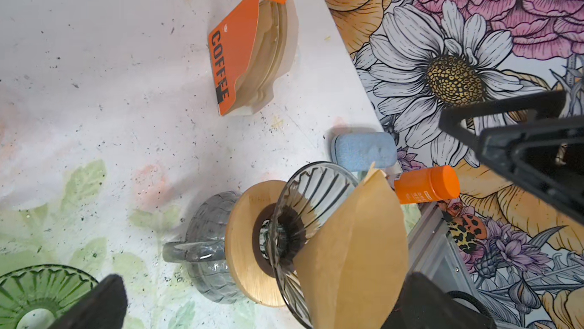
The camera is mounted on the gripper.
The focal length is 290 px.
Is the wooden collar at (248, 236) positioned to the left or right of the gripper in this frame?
left

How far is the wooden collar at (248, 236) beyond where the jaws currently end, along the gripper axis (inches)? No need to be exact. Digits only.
5

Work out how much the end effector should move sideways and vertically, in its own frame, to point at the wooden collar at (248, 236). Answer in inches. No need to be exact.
left: 1, down: 4

